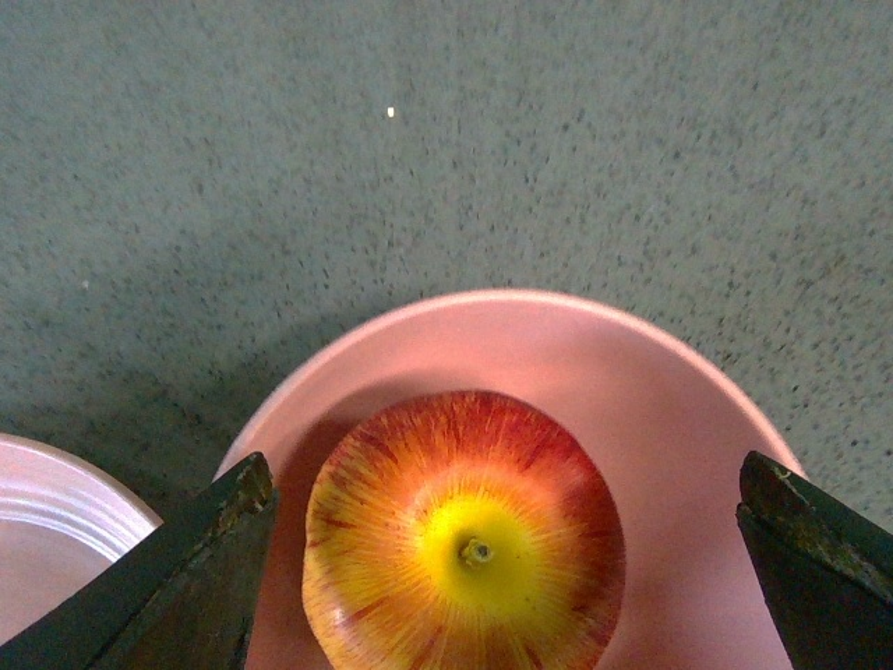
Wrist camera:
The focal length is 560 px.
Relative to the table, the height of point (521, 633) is 6.3 cm.
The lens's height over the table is 17.9 cm.
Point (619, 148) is 0.0 cm above the table.
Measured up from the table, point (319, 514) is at 6.2 cm.
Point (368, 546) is 6.4 cm above the table.
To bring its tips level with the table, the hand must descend 7.7 cm.
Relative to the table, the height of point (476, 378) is 3.2 cm.
